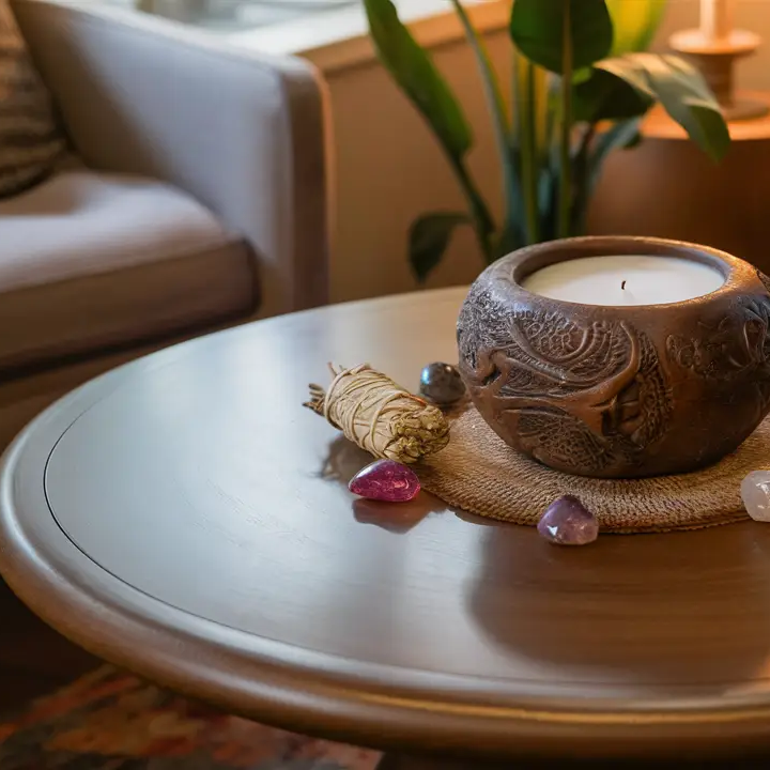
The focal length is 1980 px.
In camera coordinates, the round woven placemat has a depth of 1.198 meters.
Measured end to end, the white pillar candle at (625, 279) is approximately 0.127 meters.
Measured from the camera, the white pillar candle at (625, 279) is 1.238 meters away.
A string stretched from the carved ceramic candle bowl at (624, 364) to the white pillar candle at (625, 279) would measure 0.099 meters.
